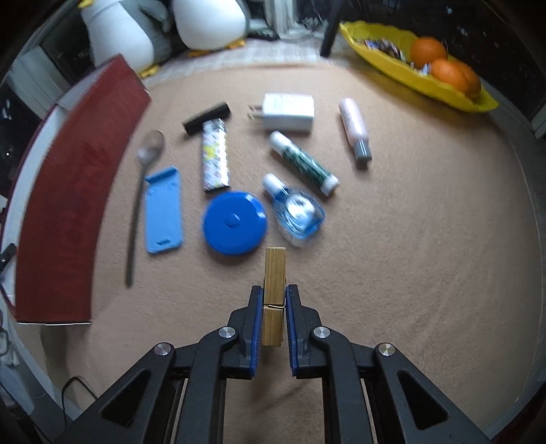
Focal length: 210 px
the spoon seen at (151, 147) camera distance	18.9 cm.
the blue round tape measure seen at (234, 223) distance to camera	15.3 cm.
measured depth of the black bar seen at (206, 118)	18.7 cm.
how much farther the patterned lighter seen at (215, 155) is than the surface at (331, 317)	3.0 cm.
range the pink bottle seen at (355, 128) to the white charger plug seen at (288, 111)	6.3 cm.
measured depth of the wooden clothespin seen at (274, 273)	12.0 cm.
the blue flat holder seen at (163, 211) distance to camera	17.2 cm.
